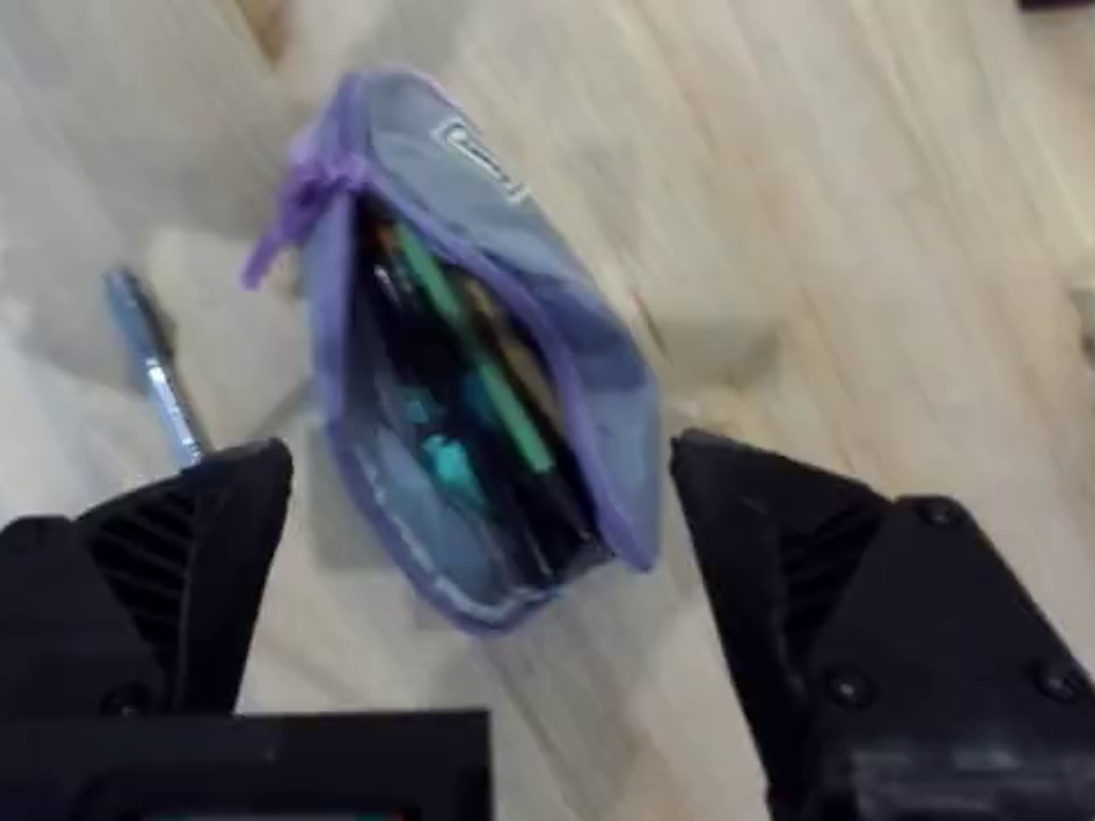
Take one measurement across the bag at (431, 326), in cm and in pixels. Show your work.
Actual span ≈ 20.1 cm
Endpoints: (304, 136), (591, 566)
Apparent span = √((591 - 304)² + (566 - 136)²) = 517 px
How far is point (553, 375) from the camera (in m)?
0.285
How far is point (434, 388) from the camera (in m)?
0.328
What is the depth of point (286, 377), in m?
0.365
